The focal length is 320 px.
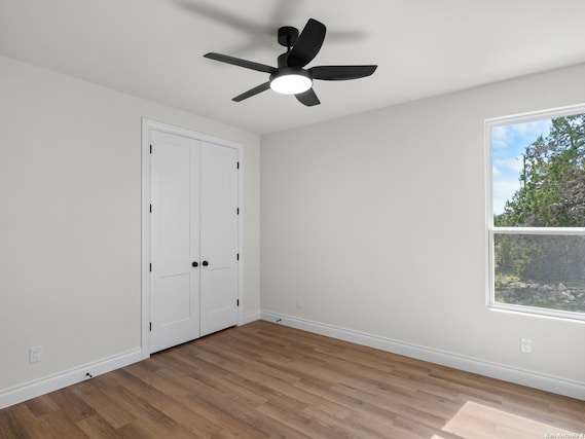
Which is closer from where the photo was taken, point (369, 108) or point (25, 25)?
point (25, 25)

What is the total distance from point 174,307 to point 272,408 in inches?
69.9

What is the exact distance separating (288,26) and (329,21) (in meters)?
0.27

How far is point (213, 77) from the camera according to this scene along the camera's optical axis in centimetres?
289

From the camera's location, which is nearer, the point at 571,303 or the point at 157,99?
the point at 571,303

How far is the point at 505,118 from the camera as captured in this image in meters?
2.87

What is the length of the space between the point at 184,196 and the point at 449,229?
115 inches

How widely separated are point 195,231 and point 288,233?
124 centimetres

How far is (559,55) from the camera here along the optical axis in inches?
93.6

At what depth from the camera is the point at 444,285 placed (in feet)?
10.3

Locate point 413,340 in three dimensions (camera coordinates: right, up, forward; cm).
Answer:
(127, -127, 332)

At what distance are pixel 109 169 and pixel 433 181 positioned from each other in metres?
3.21

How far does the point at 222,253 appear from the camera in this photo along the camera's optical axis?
4.25 meters

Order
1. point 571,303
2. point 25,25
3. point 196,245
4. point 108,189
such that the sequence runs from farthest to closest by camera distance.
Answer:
point 196,245
point 108,189
point 571,303
point 25,25

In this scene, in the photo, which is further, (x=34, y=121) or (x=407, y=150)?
(x=407, y=150)

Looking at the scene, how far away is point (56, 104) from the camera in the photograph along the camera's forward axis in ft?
9.34

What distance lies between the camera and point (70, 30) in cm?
222

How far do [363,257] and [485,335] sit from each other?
4.63 feet

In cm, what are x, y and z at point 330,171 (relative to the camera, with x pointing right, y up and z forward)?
(48, 61, 404)

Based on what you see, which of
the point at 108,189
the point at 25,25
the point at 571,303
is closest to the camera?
the point at 25,25

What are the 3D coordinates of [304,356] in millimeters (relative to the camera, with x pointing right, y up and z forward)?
(134, -1447, 3402)

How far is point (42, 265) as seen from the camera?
2756 millimetres

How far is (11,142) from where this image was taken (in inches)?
103
